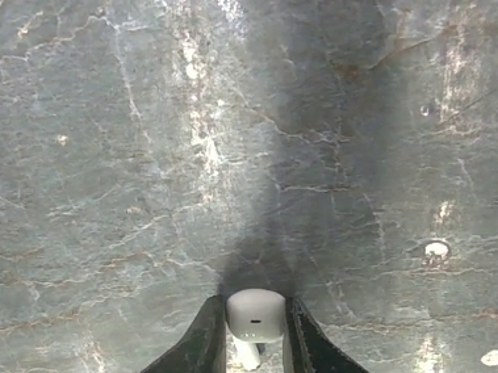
fingertip-to-glossy white earbud at pixel [254, 310] distance - 0.003 metres
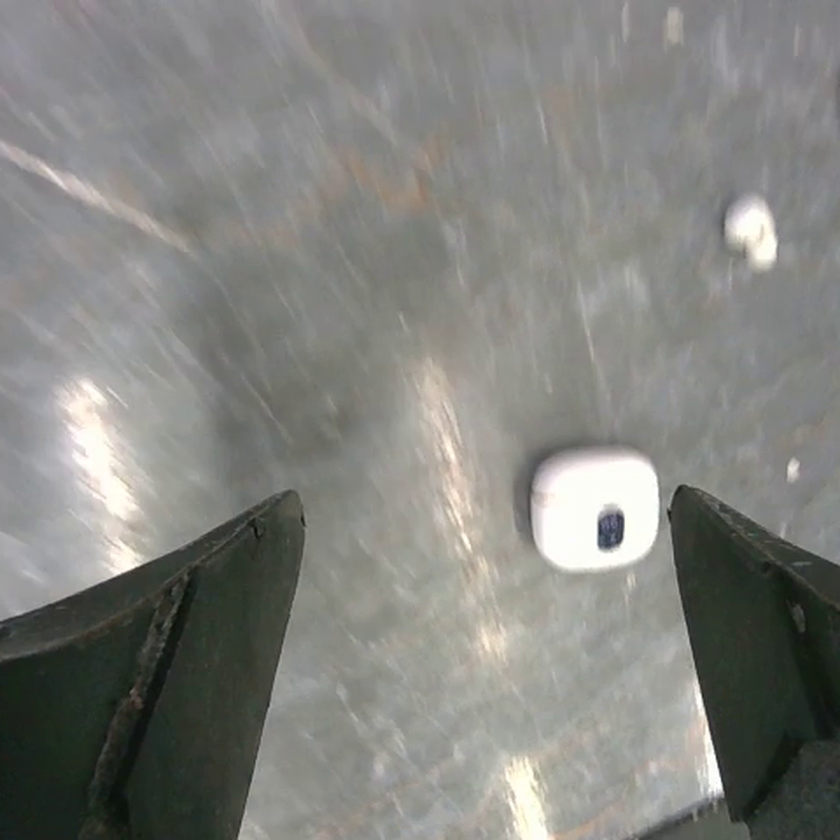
fingertip-to-charging case at pixel [595, 497] distance - 0.121 metres
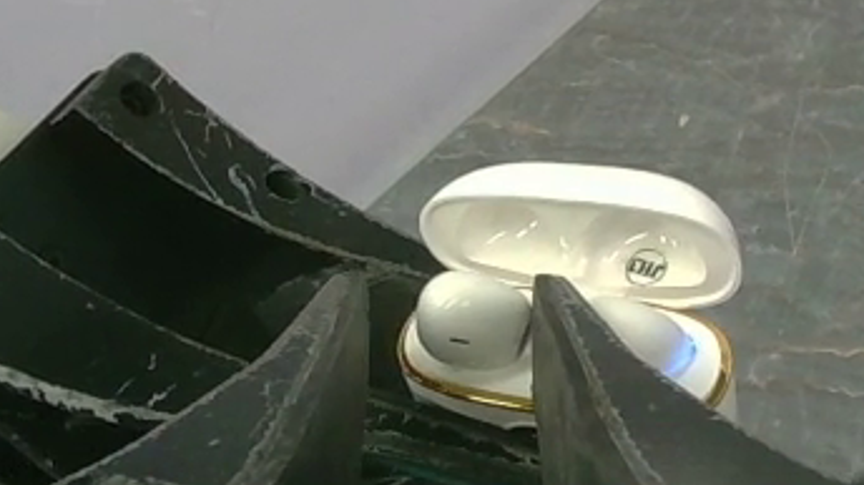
fingertip-to-lid at pixel [634, 234] distance - 0.030 metres
